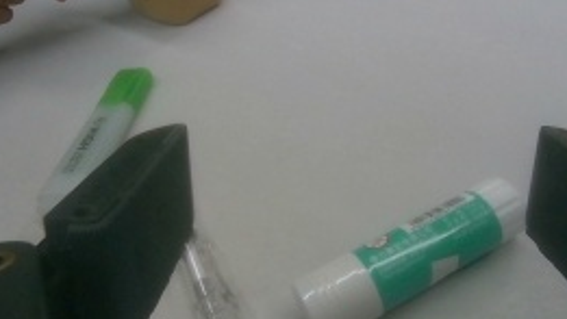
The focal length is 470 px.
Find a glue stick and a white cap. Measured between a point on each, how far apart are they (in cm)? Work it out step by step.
Glue stick: pixel (383, 274), depth ≈ 16.9 cm
White cap: pixel (337, 296), depth ≈ 16.5 cm
Gap in the image plane ≈ 1.8 cm
Depth gap = 16.9 − 16.5 = 0.4 cm
Straight-line distance = √(gap in the image plane² + depth gap²) = √(1.8² + 0.4²) = 1.8 cm
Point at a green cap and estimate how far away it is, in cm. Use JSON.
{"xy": [129, 85], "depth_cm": 30.2}
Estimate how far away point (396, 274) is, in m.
0.169
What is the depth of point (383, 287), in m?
0.167
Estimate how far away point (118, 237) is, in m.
0.067
